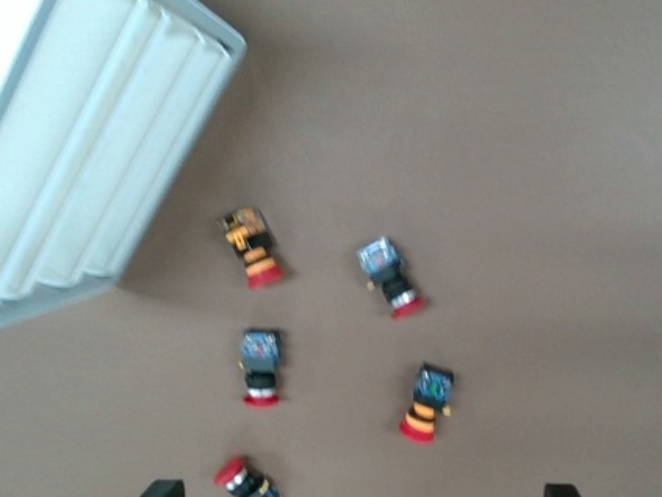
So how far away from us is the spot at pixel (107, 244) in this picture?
591 mm
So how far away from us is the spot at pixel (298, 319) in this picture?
632 mm
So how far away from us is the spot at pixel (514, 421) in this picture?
611 mm
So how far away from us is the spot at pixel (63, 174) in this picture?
450 mm
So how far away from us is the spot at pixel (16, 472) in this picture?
698 mm
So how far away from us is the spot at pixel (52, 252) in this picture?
508 mm
